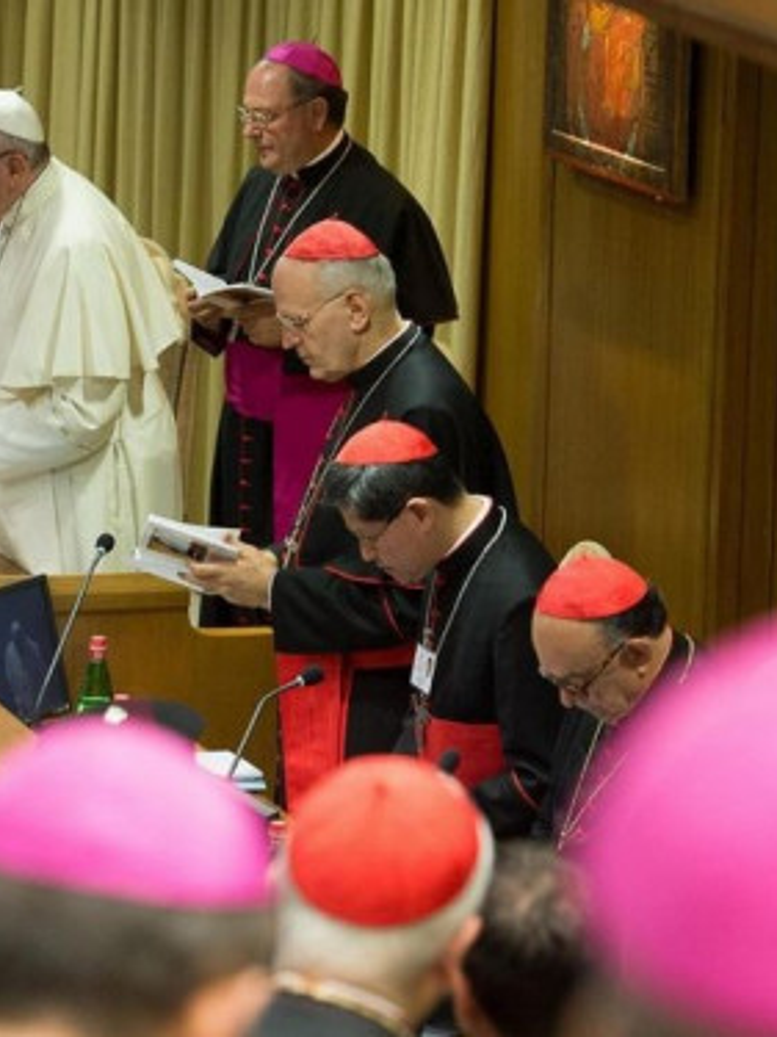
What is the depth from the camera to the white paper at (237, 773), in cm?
1112.9
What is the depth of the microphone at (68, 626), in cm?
1149.2
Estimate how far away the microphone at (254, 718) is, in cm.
1125.0
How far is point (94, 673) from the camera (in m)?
11.531
